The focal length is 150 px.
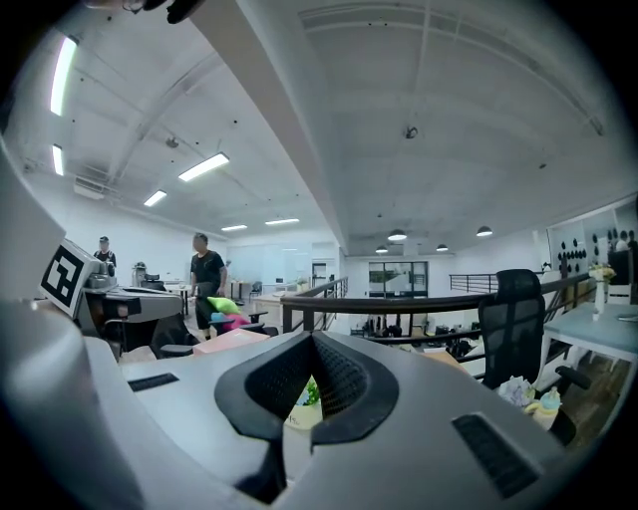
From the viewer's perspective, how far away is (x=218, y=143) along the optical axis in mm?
2326

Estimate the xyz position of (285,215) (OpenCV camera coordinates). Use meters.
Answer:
(-1.117, -1.544, 5.465)

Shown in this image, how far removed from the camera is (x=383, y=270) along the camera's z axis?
6.794 meters

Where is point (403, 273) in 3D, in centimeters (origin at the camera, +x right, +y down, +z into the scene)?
(415.2, 78.1, 654.9)

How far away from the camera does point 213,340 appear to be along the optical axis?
62.7 centimetres

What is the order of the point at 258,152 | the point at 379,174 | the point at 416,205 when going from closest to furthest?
1. the point at 258,152
2. the point at 379,174
3. the point at 416,205

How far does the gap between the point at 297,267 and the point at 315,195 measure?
12.155ft

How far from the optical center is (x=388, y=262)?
676.5 cm

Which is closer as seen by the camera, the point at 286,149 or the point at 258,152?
the point at 286,149

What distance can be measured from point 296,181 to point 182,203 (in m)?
4.303

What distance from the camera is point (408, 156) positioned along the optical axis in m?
2.522

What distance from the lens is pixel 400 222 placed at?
5.599 meters

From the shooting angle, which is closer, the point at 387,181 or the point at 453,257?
the point at 387,181

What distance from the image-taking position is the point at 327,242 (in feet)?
18.121

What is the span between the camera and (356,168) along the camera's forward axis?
3.125 meters

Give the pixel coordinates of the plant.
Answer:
[307,390]

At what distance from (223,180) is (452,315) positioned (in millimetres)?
9271

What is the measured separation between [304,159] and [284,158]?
2.313m
